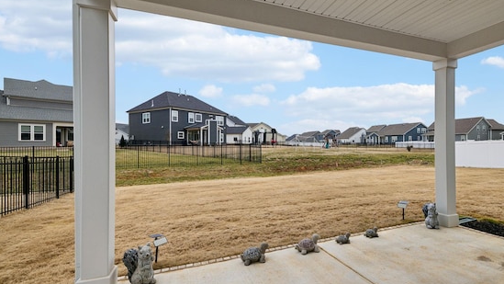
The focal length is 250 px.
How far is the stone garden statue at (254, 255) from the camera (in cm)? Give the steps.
Opposite edges: (240, 257), (268, 246)
Real size ≈ 33.2 cm
Size in the image = √((268 - 240)² + (257 - 246)²) = 30 px
Distance from the camera = focal length × real size / size in the image = 250 × 33.2 / 30 = 276.7 cm
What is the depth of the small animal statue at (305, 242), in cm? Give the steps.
Opposite edges: (295, 247), (318, 247)
Real size ≈ 29.0 cm
Size in the image = 318 - 295 = 23 px
Distance from the camera = focal length × real size / size in the image = 250 × 29.0 / 23 = 315.2 cm
